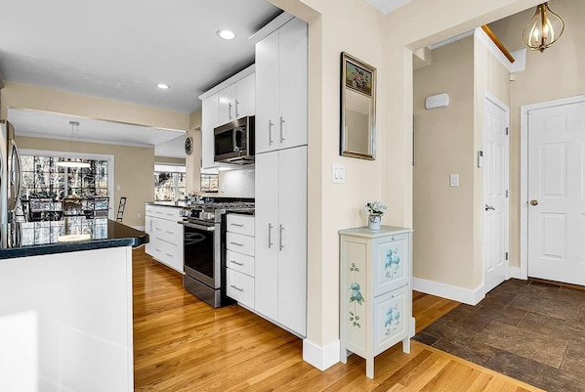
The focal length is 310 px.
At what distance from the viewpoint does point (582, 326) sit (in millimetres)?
2422

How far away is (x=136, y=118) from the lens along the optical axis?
5007 mm

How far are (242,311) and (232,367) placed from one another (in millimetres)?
909

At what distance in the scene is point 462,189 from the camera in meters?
2.97

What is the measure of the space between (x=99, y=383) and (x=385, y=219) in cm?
190

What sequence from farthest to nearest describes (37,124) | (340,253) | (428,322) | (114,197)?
(114,197) > (37,124) > (428,322) > (340,253)

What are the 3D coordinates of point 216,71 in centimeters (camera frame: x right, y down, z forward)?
(-88, -144, 368)

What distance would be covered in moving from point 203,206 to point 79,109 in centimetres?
262

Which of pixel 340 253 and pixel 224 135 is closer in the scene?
pixel 340 253

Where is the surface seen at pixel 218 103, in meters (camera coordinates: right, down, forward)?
(-0.90, -1.13, 3.86)

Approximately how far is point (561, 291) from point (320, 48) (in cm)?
355

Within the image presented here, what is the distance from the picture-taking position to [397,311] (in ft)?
6.52

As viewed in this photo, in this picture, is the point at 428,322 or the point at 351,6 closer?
the point at 351,6

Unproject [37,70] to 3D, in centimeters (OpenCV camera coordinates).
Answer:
(-293, -144, 369)

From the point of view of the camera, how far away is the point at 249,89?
3303 mm

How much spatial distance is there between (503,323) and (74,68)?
16.3 ft

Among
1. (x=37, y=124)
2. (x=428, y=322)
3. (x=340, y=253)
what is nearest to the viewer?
(x=340, y=253)

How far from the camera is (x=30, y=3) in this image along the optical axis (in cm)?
239

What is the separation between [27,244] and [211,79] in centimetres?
329

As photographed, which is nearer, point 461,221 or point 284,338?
point 284,338

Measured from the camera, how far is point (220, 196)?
4420mm

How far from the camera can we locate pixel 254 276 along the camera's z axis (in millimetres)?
2550

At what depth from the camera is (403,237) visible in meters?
2.05
